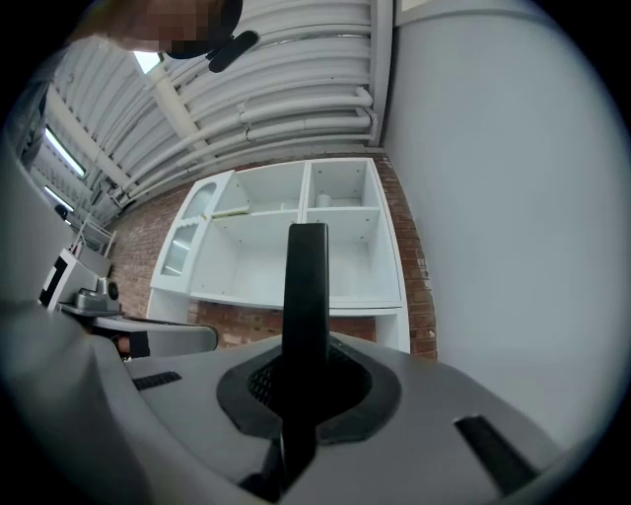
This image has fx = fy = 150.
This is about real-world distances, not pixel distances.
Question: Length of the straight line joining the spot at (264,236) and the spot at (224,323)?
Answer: around 51.5 centimeters

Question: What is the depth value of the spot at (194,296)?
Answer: around 42.6 centimeters

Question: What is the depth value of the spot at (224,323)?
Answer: around 67.9 centimeters

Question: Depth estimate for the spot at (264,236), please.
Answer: around 66.5 centimeters

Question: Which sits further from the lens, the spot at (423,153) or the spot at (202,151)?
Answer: the spot at (202,151)

